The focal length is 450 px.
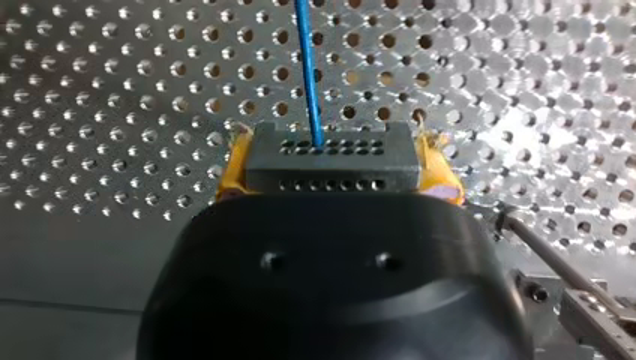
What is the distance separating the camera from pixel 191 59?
262 mm

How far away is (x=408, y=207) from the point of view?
3.55 inches

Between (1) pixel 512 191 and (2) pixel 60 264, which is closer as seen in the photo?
(1) pixel 512 191

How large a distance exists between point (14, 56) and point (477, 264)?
300 mm

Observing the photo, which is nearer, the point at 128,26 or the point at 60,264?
the point at 128,26

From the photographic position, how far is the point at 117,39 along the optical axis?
0.263 meters

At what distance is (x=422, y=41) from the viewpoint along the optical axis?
0.823 feet

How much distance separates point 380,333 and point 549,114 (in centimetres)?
22.9

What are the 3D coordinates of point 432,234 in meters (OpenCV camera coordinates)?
(0.021, 0.009, 0.083)

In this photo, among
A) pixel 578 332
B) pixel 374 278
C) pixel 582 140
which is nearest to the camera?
pixel 374 278

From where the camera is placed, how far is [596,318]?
0.492ft

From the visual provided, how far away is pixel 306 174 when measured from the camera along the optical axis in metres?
0.119

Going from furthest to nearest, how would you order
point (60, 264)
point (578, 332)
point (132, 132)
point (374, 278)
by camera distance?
point (60, 264) → point (132, 132) → point (578, 332) → point (374, 278)

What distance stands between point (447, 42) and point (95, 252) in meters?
0.254

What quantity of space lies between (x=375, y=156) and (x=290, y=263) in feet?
0.179

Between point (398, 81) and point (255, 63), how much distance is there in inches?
3.24

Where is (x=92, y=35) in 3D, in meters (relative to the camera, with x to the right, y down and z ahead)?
(-0.132, -0.087, 0.264)

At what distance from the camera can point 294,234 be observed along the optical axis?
0.083m

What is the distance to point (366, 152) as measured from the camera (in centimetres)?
12.6

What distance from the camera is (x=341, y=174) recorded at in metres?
0.119

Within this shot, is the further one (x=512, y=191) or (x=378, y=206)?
(x=512, y=191)

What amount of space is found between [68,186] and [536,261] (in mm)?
294

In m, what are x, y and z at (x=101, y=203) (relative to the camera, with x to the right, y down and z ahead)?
(-0.138, 0.012, 0.288)
